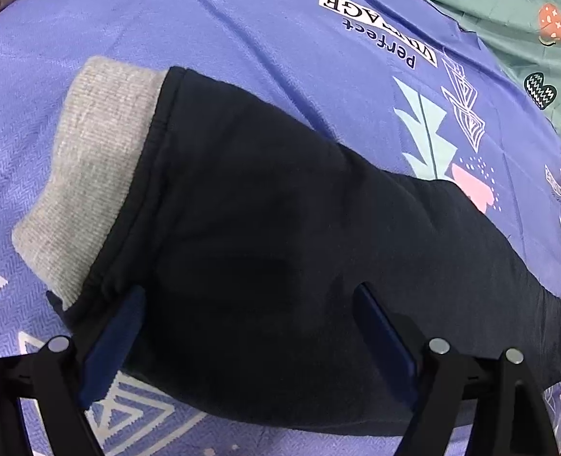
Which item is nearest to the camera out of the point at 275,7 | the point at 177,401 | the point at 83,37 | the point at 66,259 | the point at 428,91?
the point at 66,259

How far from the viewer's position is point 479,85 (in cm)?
36.8

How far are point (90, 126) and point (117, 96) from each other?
1.5 centimetres

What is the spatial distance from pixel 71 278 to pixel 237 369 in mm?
72

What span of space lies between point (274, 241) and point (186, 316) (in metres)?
0.05

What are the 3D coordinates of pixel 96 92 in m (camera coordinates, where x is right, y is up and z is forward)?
(-0.067, 0.050, 0.086)

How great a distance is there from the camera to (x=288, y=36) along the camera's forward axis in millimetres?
217

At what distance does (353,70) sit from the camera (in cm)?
23.9

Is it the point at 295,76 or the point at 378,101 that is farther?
the point at 378,101

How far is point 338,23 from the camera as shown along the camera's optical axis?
0.25 meters

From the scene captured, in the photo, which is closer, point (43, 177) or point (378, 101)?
point (43, 177)

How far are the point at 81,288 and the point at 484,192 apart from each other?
0.37 meters

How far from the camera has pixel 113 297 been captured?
90mm

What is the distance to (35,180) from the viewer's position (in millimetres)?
111

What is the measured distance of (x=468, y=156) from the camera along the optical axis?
29.1 cm

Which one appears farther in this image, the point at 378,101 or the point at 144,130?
the point at 378,101

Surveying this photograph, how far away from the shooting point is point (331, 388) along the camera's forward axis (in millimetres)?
119

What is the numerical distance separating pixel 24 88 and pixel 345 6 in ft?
1.07

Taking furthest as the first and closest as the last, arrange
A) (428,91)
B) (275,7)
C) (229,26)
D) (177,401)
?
(428,91) > (275,7) > (229,26) > (177,401)

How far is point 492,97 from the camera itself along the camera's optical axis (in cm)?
38.0

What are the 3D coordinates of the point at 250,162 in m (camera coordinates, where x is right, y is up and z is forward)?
(-0.012, 0.027, 0.121)

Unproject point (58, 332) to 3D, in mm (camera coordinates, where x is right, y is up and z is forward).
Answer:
(-92, -47, 94)

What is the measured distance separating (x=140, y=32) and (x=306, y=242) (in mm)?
189
